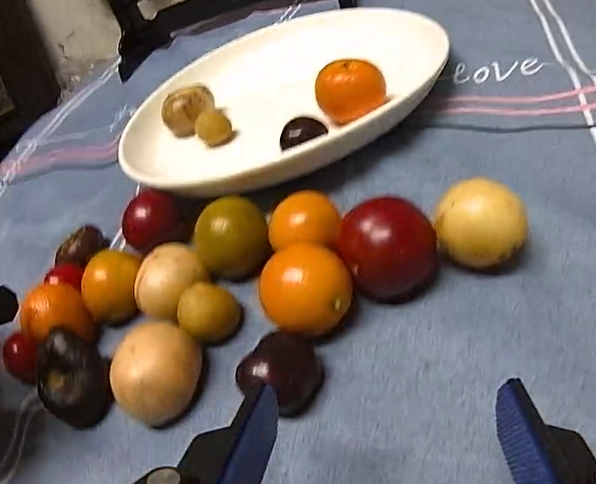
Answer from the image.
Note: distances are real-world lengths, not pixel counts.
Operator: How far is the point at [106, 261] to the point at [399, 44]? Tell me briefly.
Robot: ~0.271 metres
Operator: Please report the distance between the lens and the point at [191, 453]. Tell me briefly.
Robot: It's about 0.086 metres away.
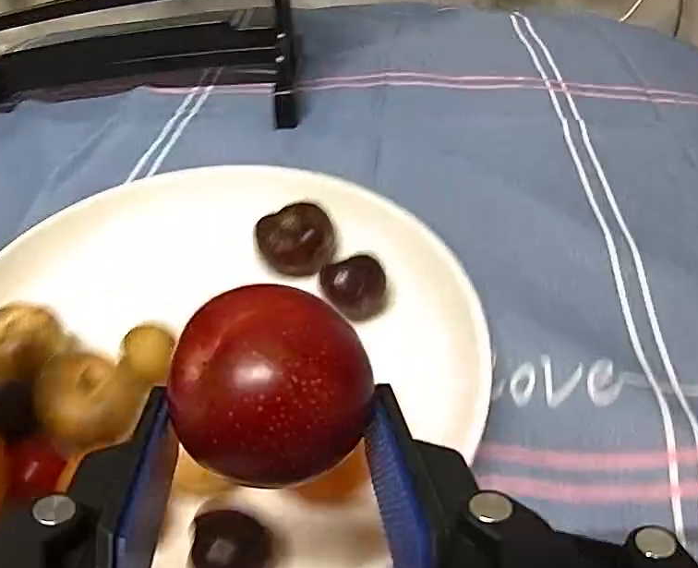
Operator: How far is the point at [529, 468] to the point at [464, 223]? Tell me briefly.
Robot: ~0.151 metres
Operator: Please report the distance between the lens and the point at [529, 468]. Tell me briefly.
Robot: It's about 0.210 metres away.
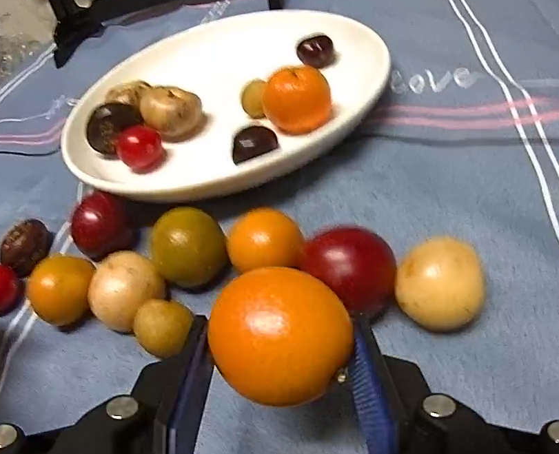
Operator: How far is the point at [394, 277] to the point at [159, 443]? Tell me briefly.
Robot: ~0.124 metres
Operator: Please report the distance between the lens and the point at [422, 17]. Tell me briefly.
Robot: It's about 0.368 metres away.
